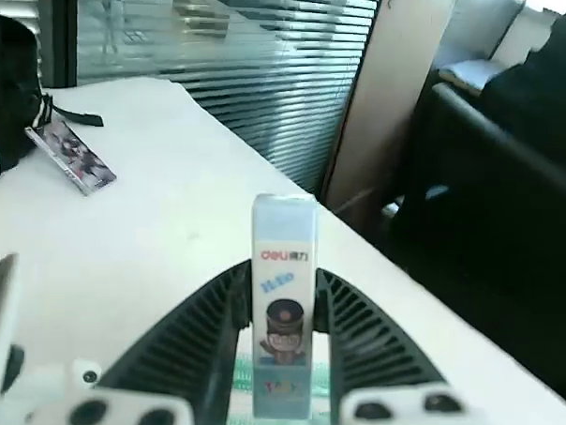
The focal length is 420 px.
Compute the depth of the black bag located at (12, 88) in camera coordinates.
453 millimeters
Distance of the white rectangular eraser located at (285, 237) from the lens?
121 millimeters
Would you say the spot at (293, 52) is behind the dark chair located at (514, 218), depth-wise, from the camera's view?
Yes
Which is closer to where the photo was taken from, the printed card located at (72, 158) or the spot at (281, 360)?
The spot at (281, 360)
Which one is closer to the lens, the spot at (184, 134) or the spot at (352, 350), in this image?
The spot at (352, 350)
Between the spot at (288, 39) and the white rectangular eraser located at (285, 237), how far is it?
999 millimeters
